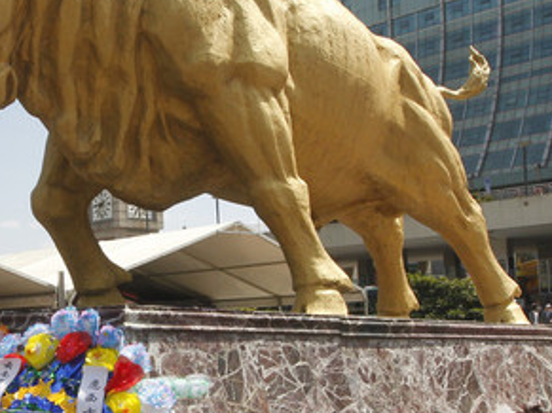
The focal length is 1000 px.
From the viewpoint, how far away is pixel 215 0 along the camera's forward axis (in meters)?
6.22

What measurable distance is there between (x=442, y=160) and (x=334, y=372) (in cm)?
281

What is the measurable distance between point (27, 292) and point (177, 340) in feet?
30.2

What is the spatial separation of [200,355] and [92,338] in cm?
67

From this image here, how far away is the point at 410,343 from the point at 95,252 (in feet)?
7.34

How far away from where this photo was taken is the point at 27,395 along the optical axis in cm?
487

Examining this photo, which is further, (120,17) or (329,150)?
(329,150)

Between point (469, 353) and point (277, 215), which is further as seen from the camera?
point (469, 353)

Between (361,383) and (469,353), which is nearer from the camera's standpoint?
(361,383)

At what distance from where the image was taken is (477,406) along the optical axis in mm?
7588

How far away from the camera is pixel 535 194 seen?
3920 centimetres

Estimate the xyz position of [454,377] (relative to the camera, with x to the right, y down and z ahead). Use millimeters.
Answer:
(1255, 1238, 7416)

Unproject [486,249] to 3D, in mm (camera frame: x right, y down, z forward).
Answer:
(1753, 376, 8917)

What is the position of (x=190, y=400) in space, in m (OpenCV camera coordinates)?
(-0.45, 1.02, 5.20)

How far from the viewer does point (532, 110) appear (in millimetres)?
57760

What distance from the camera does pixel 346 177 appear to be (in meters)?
7.96

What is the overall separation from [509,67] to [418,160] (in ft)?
173

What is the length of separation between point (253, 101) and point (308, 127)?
1.15 meters

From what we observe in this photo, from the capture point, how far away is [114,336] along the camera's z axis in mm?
4926

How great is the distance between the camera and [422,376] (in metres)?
7.04

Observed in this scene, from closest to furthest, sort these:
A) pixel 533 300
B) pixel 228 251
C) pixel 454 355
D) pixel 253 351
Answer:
pixel 253 351 → pixel 454 355 → pixel 228 251 → pixel 533 300

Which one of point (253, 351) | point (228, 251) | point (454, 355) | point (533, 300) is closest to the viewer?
point (253, 351)

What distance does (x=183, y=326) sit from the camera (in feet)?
17.5
